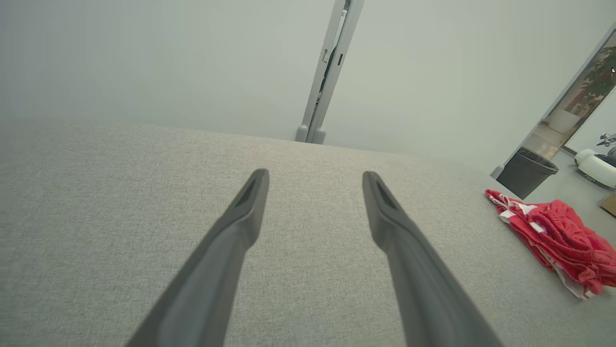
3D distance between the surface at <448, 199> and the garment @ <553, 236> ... 17 centimetres
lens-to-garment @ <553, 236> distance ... 37 centimetres
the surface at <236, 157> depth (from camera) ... 37 centimetres
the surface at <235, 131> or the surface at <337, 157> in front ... the surface at <337, 157>
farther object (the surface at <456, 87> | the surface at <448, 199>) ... the surface at <456, 87>
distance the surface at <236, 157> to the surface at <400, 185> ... 29 centimetres
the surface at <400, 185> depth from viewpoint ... 43 centimetres
